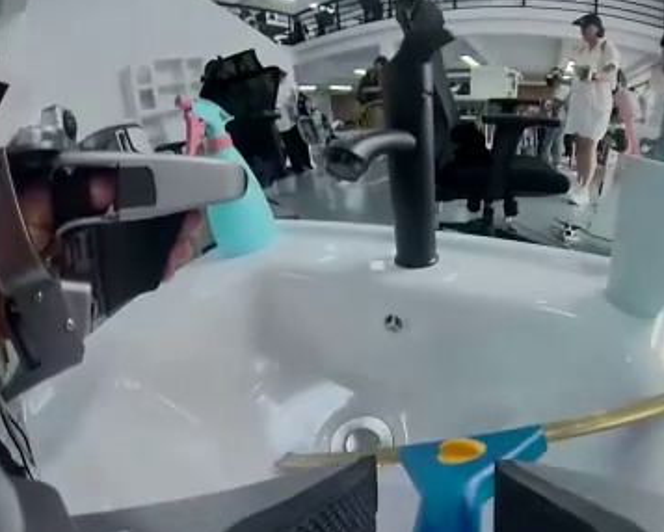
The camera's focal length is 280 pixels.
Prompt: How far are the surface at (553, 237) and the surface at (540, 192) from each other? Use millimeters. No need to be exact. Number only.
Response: 797

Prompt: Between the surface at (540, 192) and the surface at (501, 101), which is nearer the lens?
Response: surface at (540, 192)

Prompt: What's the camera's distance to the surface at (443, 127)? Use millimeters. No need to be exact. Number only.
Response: 893

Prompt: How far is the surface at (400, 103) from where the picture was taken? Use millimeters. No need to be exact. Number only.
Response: 216

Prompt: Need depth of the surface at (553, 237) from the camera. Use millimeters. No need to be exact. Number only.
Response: 1327

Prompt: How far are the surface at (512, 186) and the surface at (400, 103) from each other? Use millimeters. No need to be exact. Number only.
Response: 841

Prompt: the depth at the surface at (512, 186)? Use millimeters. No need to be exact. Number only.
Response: 834

